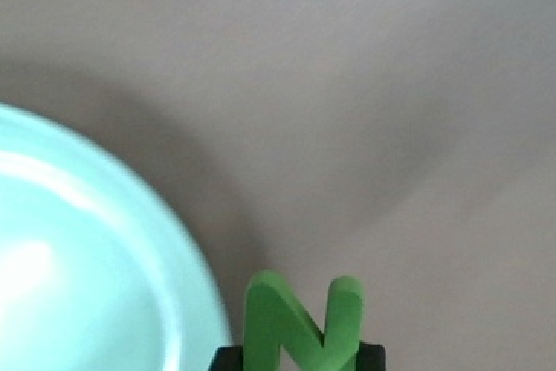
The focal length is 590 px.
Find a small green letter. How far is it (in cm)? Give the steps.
Location: (278, 321)
Edges: (245, 333), (360, 340)
Span in pixels = sqrt((360 - 245)**2 + (340 - 333)**2) = 115 px
True span ~ 2.9 cm
Distance from the camera = focal length * true span / span in pixels = 590 * 2.9 / 115 = 14.9 cm
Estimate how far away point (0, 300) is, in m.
0.229
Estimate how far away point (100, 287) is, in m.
0.229
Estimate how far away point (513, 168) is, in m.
0.233
